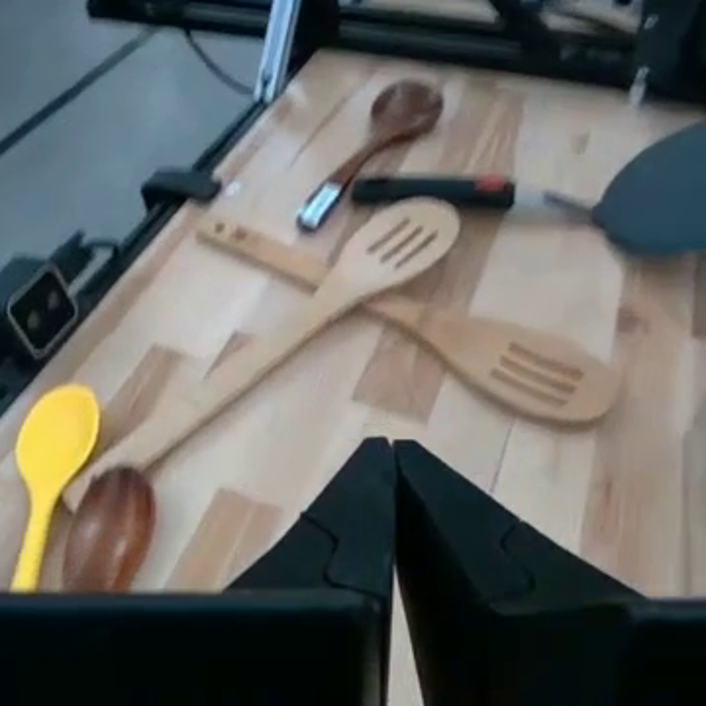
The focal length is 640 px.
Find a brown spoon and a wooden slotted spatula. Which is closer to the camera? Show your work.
Brown spoon: pixel (406, 106), depth: about 53.5 cm
Wooden slotted spatula: pixel (403, 242), depth: about 42.7 cm
Comparison: 42.7 < 53.5
Closer: wooden slotted spatula
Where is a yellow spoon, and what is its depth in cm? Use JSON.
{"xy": [59, 432], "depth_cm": 34.5}
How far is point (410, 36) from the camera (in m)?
0.626
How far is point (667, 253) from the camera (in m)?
0.401
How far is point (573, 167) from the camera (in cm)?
50.0
